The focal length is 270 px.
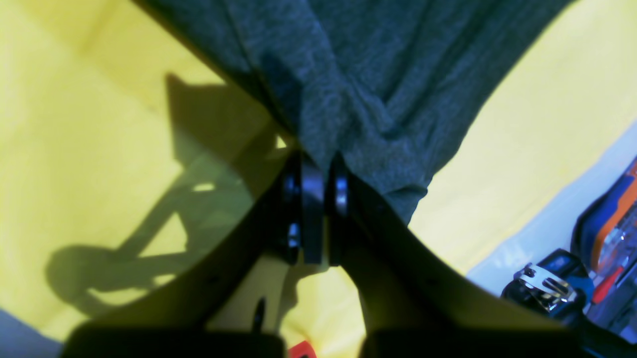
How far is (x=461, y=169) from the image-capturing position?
16.4 centimetres

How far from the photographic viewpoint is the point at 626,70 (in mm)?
173

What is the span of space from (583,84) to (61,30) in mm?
250

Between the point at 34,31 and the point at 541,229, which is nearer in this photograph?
the point at 34,31

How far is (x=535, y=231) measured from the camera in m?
0.25

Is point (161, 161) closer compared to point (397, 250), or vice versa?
point (397, 250)

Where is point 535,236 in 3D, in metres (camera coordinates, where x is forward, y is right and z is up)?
(0.255, 0.204, -0.054)

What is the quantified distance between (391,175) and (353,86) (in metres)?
0.05

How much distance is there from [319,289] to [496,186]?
0.14m

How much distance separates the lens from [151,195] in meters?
0.11

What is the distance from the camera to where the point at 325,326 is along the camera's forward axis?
0.678ft

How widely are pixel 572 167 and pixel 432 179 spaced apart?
14.8 cm

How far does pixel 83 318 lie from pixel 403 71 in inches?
7.22

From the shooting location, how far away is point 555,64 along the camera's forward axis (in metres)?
0.15

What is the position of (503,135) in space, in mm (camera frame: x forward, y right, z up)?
(162, 110, 26)

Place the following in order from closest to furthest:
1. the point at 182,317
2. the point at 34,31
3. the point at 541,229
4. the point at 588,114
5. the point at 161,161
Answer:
the point at 182,317
the point at 34,31
the point at 161,161
the point at 588,114
the point at 541,229

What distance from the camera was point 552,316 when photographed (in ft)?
0.84

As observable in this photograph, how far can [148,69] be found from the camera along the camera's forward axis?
8.5 cm

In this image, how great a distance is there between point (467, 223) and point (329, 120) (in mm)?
150

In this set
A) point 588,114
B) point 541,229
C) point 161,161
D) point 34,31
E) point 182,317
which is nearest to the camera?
point 182,317

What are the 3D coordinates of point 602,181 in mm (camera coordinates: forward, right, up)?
(250, 264, -2)

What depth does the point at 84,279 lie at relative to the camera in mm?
114

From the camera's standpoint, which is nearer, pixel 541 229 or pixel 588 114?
pixel 588 114
